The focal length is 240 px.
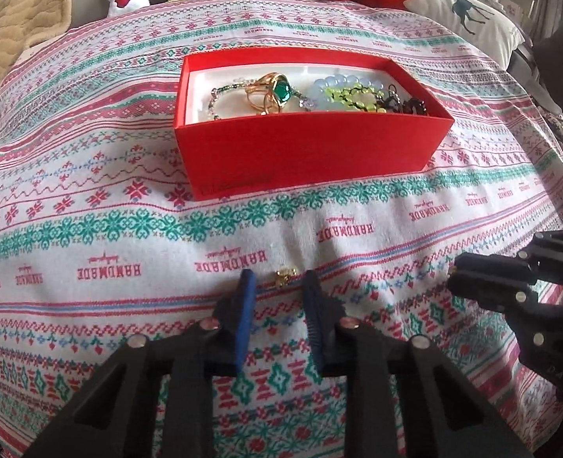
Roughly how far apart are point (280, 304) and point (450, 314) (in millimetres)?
106

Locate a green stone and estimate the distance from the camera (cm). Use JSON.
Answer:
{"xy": [278, 90], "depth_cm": 12.4}

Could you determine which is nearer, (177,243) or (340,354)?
(340,354)

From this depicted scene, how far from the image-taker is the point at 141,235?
111 millimetres

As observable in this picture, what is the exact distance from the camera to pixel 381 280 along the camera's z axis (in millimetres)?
125

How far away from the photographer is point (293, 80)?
0.149 m

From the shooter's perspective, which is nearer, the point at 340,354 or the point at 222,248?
the point at 340,354

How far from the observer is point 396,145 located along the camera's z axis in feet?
0.447

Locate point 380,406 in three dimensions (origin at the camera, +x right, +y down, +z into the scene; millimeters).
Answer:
(25, 45, 45)

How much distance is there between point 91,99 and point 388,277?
30.0 centimetres

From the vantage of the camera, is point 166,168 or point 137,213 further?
point 166,168

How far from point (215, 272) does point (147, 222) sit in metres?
0.046

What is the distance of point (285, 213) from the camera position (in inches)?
5.37

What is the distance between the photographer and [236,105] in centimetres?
12.9

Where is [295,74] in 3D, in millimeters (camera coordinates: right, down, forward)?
(11, -113, 152)

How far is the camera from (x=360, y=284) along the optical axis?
4.61 inches

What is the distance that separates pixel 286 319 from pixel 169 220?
8.4cm

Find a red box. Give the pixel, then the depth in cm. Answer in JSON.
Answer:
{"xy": [308, 155], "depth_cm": 12.7}

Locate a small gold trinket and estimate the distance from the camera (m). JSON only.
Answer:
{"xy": [287, 276], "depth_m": 0.122}

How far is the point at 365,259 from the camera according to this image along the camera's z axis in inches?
5.13
